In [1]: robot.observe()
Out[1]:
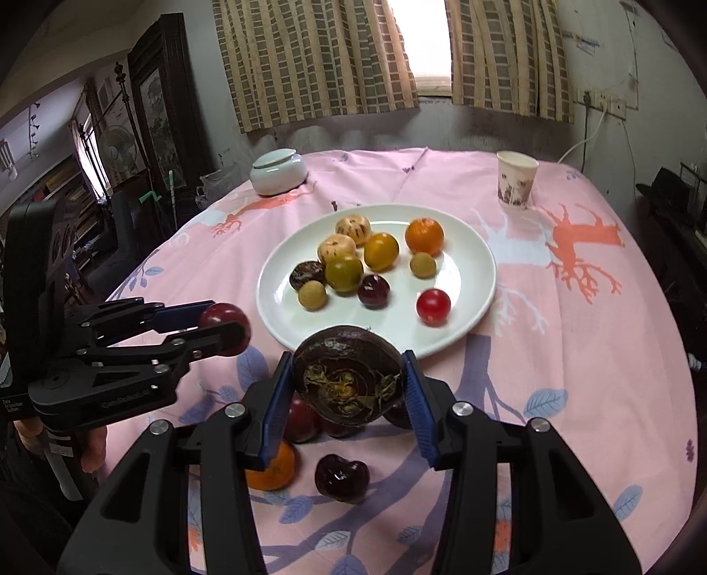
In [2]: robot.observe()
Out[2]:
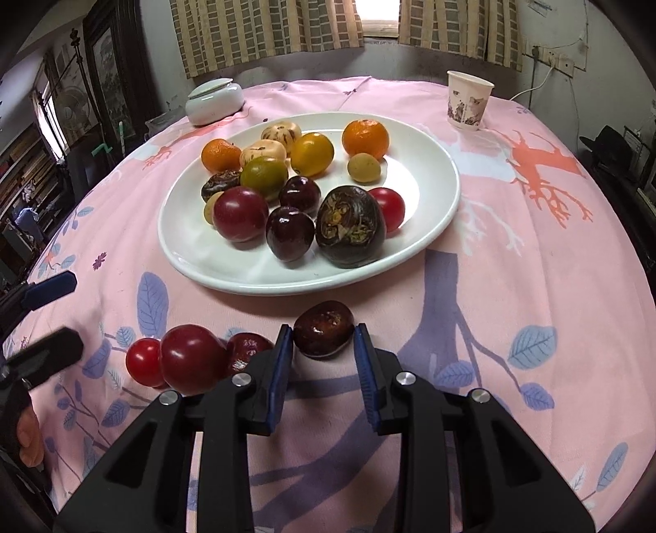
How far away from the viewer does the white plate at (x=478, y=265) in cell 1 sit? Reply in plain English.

The depth of the white plate at (x=478, y=265) in cell 1 is 10.4 inches.

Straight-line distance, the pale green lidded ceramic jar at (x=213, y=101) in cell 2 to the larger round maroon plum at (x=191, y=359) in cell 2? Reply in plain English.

distance from the pale green lidded ceramic jar at (x=213, y=101) in cell 2 to the larger round maroon plum at (x=191, y=359) in cell 2 is roughly 20.4 inches

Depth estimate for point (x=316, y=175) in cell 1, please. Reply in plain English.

Relative to the camera, point (x=316, y=175) in cell 1 sits at a depth of 23.8 inches.

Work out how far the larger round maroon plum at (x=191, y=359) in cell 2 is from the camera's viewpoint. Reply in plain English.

The distance from the camera to the larger round maroon plum at (x=191, y=359) in cell 2 is 4.0 inches.

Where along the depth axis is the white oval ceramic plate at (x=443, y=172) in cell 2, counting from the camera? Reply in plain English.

The depth of the white oval ceramic plate at (x=443, y=172) in cell 2 is 7.0 inches.

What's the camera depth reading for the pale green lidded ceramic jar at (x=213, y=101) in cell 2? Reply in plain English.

The pale green lidded ceramic jar at (x=213, y=101) in cell 2 has a depth from the camera of 15.8 inches.

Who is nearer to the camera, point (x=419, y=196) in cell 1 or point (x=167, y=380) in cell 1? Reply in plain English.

Of the two, point (x=419, y=196) in cell 1 and point (x=167, y=380) in cell 1, the one nearest the camera is point (x=167, y=380) in cell 1.

